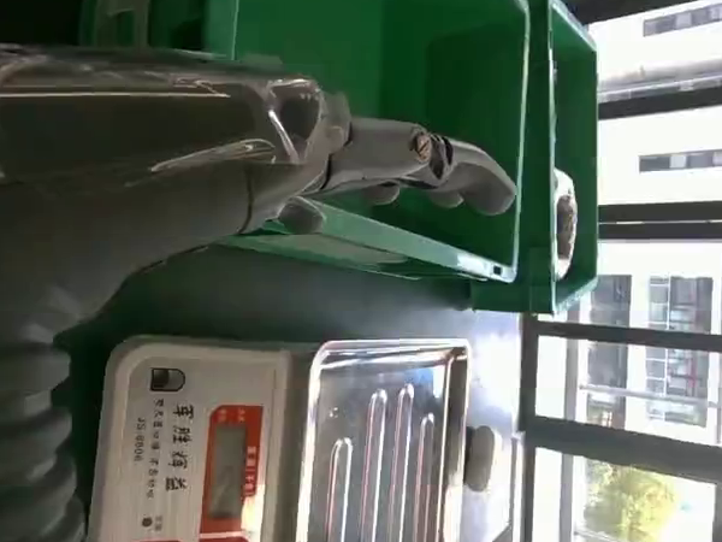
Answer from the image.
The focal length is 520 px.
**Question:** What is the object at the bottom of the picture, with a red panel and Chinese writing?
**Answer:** A digital weighing scale

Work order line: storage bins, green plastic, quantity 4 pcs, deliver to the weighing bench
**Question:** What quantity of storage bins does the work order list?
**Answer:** 4 pcs

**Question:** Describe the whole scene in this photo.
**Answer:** A grey robotic hand reaches in from the left, over green plastic bins. Below it in the picture is a weighing scale with a shiny metal tray and a red panel. Large windows on the right look out on a pale building and some greenery.

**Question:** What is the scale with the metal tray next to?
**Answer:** The scale is next to a green plastic bin.

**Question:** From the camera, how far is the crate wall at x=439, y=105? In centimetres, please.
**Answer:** Somewhere near 55 cm.

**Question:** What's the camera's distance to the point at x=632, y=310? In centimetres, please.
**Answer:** The point at x=632, y=310 sits about 267 cm away.

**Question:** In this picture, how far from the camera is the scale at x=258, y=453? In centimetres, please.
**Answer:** Approximately 28 cm.

